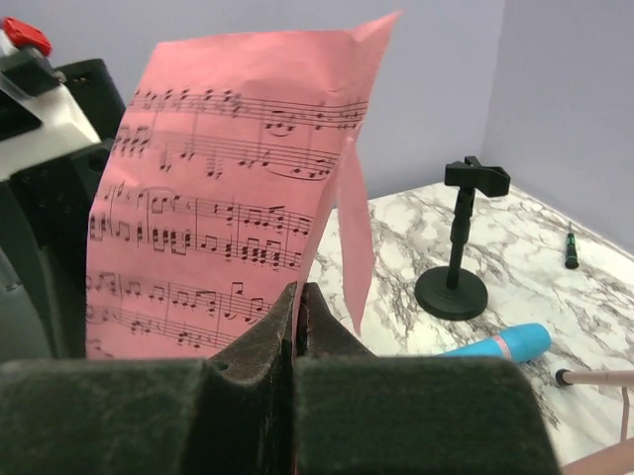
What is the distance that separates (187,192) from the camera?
0.153 m

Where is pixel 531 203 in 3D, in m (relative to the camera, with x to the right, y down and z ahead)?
(0.441, -0.077, 0.804)

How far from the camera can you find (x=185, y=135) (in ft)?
0.486

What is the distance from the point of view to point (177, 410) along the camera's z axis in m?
0.032

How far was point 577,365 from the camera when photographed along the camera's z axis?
495 millimetres

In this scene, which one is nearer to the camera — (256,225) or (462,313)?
(256,225)

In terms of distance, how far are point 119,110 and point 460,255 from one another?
0.461 meters

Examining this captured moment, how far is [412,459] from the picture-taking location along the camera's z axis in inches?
1.13

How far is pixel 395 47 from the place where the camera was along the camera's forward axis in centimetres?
74.8

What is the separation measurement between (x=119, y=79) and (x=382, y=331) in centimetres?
58.0

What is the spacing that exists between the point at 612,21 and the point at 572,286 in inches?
16.64

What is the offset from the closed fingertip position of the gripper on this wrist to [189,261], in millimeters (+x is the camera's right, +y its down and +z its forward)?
(-49, -11, 13)

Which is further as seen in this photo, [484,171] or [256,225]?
[484,171]

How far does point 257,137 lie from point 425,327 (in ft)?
1.601

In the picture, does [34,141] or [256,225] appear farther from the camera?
[34,141]

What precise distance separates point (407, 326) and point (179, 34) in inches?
22.99

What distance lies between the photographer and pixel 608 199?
0.682 metres

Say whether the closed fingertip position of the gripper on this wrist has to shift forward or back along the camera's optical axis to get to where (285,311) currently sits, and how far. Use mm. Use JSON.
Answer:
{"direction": "back", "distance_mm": 38}

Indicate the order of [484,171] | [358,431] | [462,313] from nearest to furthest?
[358,431] → [484,171] → [462,313]

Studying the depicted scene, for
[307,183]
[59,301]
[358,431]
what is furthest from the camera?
[59,301]

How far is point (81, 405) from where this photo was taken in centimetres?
3.1

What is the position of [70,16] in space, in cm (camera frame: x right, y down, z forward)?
(-36.7, -33.0, 56.4)

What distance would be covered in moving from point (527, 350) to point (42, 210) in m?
0.517

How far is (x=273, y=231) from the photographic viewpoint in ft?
0.479

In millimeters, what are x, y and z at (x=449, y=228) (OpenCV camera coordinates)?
(252, -24, 756)

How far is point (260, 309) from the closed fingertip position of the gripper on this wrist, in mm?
19

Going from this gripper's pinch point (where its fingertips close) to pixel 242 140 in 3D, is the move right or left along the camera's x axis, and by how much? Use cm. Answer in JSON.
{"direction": "left", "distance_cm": 2.3}
